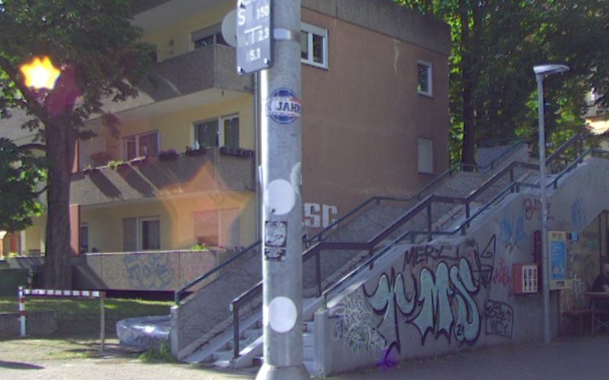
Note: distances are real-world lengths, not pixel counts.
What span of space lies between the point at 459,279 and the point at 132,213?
1724 cm

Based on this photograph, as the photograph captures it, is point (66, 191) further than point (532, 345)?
Yes

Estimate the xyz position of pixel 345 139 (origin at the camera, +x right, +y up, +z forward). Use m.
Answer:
(1.29, 1.53, 25.29)

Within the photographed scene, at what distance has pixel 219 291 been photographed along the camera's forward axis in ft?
41.2

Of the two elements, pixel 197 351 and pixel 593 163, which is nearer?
pixel 197 351

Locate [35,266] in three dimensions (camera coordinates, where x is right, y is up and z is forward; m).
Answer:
(-8.94, -2.45, 25.63)

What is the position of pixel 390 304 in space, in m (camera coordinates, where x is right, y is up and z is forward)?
(1.18, -1.52, 10.68)

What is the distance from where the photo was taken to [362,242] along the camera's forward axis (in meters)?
13.0

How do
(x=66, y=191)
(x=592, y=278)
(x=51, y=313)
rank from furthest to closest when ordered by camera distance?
(x=66, y=191), (x=51, y=313), (x=592, y=278)

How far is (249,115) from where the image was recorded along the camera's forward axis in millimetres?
23138

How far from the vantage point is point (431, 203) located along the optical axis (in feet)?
55.6

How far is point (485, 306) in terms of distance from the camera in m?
12.4

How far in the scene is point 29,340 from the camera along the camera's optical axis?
1492 cm

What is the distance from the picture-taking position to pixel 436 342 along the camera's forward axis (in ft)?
37.5

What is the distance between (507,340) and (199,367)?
5293mm

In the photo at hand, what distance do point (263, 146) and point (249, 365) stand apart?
12.3m

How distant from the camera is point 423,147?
28.5 m

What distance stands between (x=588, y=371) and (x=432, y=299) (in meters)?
2.45

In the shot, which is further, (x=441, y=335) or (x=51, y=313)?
(x=51, y=313)

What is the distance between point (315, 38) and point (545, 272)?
1244cm

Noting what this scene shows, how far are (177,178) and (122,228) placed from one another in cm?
566

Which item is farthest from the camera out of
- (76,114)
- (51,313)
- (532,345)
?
(76,114)

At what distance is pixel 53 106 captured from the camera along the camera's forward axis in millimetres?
21777
